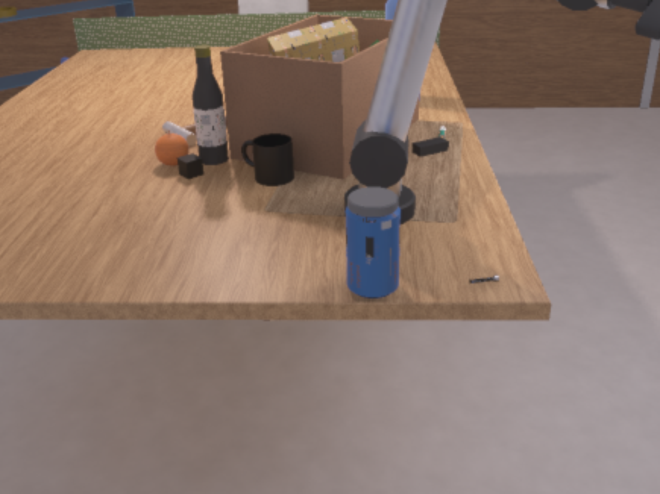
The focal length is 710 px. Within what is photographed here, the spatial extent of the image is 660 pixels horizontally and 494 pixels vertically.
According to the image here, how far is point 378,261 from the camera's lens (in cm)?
93.7

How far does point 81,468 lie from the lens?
5.506 feet

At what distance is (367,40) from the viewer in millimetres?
1579

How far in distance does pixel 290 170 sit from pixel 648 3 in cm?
64.5

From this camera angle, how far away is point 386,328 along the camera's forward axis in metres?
2.141

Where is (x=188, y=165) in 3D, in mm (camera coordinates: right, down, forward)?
(-269, -156, 1336)

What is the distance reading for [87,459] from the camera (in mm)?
1703

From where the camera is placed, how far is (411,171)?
1349 mm

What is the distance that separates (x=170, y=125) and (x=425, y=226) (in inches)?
27.16

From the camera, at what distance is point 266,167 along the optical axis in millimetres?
1290

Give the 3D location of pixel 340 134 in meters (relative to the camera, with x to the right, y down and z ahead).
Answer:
(0.019, -0.208, 1.284)

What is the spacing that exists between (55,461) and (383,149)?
1165 millimetres

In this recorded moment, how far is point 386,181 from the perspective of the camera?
3.659ft
